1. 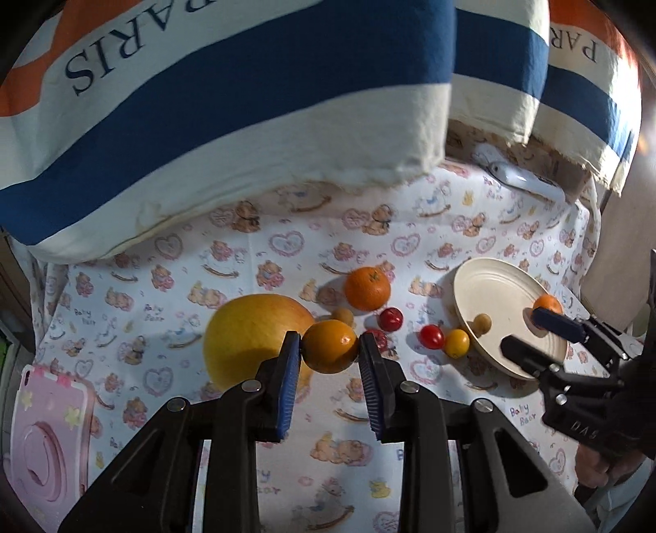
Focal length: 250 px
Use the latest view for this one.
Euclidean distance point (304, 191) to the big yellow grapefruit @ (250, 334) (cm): 13.6
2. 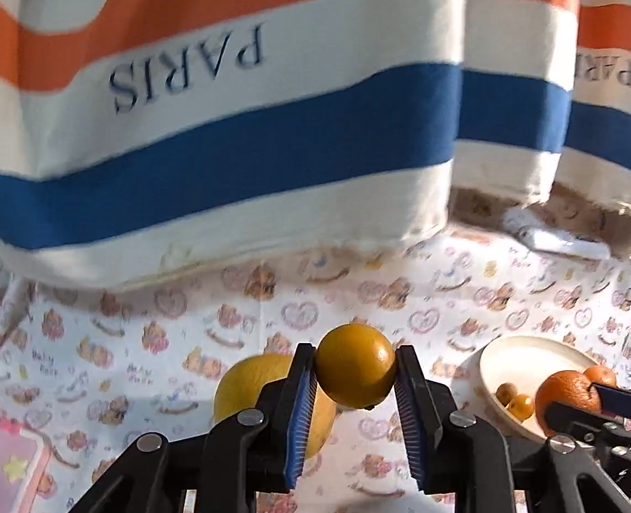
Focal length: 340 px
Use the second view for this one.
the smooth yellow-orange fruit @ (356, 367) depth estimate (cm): 10.4
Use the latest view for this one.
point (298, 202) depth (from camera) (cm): 23.3
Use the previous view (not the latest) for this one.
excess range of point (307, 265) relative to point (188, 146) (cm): 15.1
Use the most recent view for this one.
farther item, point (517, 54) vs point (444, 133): point (517, 54)
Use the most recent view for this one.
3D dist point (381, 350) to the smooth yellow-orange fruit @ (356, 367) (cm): 1.0
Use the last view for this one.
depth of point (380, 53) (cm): 17.9
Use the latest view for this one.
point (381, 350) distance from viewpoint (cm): 10.7
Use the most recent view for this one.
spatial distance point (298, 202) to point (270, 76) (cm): 9.2
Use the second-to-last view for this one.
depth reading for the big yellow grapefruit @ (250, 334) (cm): 14.8
